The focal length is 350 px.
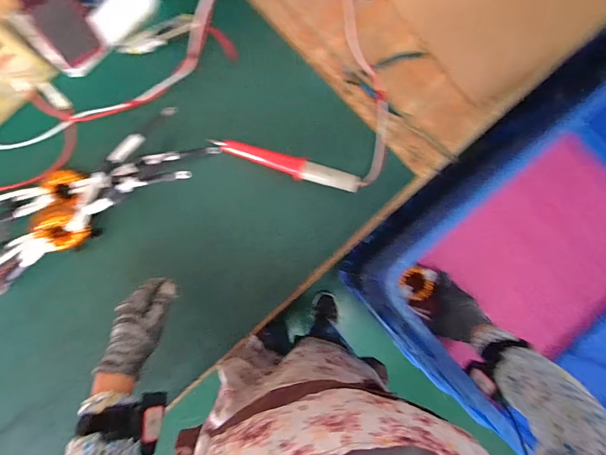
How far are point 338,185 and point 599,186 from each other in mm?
603

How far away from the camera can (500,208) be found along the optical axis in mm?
812

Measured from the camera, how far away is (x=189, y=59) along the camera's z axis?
2.104 ft

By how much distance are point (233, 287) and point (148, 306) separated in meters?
0.223

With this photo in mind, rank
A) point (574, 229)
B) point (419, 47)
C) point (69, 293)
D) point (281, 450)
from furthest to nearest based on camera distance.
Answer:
1. point (574, 229)
2. point (419, 47)
3. point (69, 293)
4. point (281, 450)

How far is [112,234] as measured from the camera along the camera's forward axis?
0.629 m

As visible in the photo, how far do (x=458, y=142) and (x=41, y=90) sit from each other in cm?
75.9

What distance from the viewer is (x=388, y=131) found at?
0.655 metres

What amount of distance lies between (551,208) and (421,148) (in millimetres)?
341

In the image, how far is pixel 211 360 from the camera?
61.9 cm

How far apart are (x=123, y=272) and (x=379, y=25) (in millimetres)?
670

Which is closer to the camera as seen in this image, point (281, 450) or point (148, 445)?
point (281, 450)

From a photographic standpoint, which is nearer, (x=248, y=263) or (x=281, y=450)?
(x=281, y=450)

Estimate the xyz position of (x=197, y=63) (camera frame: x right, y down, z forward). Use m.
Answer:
(-0.195, -0.300, 0.639)

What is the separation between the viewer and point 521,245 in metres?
0.812

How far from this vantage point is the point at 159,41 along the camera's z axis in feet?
2.103

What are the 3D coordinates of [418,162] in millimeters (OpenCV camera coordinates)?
(214, -121, 658)

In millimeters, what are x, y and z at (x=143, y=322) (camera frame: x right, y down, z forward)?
(-206, 122, 436)

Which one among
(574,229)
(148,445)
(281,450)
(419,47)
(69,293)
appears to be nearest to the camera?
(281,450)

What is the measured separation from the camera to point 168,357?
0.596 m

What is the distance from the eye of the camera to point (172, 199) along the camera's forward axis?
0.632 m

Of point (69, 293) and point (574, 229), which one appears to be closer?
point (69, 293)

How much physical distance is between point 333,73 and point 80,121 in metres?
0.472
